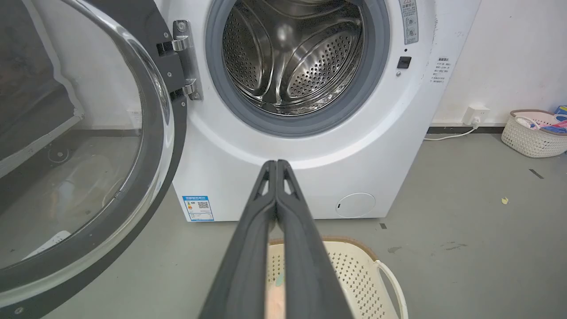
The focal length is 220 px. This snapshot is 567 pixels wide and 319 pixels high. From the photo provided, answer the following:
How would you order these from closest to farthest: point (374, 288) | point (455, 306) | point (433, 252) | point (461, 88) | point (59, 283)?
point (59, 283) < point (374, 288) < point (455, 306) < point (433, 252) < point (461, 88)

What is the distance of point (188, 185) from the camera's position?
0.55m

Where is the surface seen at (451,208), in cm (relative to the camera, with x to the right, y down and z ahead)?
(58.8, 18.6, 72.2)

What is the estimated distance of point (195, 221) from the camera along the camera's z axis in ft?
2.21

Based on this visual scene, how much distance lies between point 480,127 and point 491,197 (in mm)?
531

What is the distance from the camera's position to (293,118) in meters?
0.50

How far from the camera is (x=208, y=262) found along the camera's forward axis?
572mm

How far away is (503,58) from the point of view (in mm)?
890

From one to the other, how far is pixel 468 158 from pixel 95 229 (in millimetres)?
1285

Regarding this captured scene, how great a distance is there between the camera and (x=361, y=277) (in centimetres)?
46.1

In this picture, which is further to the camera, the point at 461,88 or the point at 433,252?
the point at 461,88

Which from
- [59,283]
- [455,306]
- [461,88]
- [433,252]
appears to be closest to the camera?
[59,283]

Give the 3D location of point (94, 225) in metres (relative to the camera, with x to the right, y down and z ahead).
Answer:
(-0.252, 0.096, 0.283)

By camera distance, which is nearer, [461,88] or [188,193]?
[188,193]

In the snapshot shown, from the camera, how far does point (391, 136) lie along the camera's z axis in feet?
1.57

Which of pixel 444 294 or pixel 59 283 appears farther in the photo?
pixel 444 294

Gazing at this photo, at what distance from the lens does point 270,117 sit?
48.9 cm

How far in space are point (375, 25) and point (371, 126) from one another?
0.20m

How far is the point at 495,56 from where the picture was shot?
0.89 meters

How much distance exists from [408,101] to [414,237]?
1.428ft

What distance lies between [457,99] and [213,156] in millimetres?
1160

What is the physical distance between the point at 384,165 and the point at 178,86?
1.580ft

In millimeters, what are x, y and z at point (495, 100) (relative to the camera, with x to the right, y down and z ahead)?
(1061, -271, 1009)
